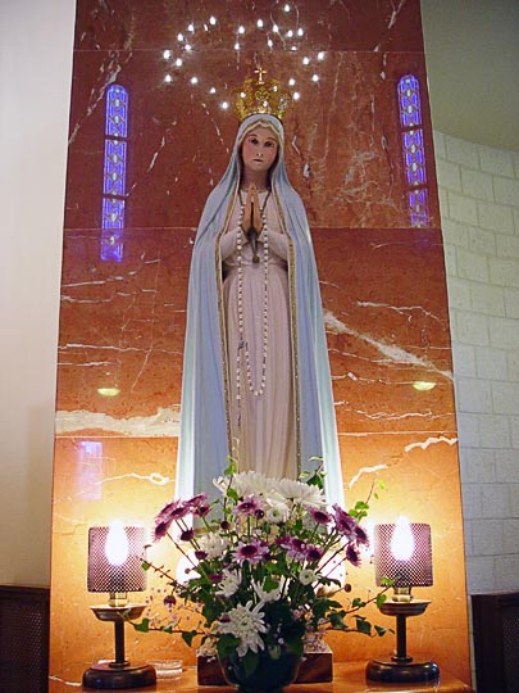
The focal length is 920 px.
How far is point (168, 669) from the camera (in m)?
3.33
